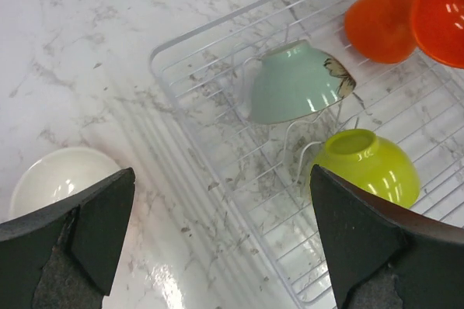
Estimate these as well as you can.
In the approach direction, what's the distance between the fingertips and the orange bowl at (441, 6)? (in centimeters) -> 19.5 centimeters
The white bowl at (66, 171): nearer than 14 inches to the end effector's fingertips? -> yes
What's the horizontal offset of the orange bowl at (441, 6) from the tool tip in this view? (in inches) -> 8.1 inches right
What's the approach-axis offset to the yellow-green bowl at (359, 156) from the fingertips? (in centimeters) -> 8.7 centimeters
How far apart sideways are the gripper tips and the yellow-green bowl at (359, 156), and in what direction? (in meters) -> 0.129 meters right
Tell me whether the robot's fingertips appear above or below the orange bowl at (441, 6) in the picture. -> below
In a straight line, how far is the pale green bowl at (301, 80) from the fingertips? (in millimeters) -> 186 millimeters
